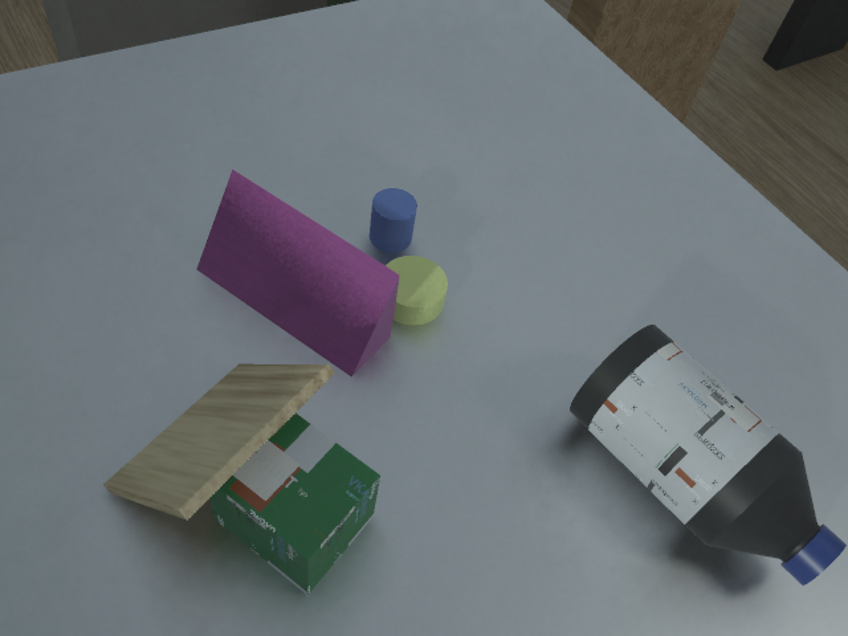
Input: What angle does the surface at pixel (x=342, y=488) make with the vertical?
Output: 90°
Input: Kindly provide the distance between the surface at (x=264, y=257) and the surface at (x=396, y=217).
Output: 90 mm
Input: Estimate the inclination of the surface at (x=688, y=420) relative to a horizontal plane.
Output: 27°
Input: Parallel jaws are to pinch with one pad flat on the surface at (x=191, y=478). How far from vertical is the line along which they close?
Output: 44°
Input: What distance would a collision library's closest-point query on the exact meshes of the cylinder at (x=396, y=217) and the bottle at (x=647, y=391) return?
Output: 162 mm
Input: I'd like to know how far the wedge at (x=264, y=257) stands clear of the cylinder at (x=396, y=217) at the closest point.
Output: 53 mm
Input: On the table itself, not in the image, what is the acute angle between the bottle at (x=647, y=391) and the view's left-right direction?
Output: 50°
